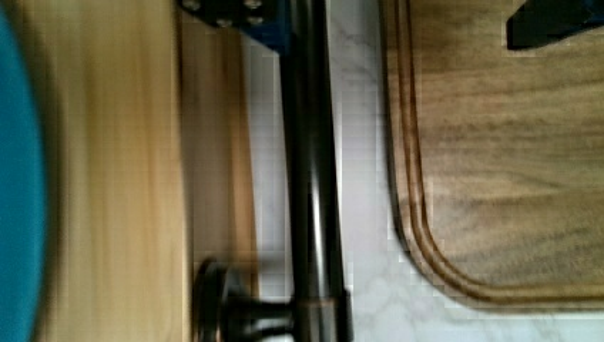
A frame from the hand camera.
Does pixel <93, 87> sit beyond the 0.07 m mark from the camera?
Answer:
Yes.
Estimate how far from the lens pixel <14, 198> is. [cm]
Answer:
12.4 cm.
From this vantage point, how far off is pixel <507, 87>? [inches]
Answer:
9.8 in.
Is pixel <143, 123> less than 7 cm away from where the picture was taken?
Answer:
No.
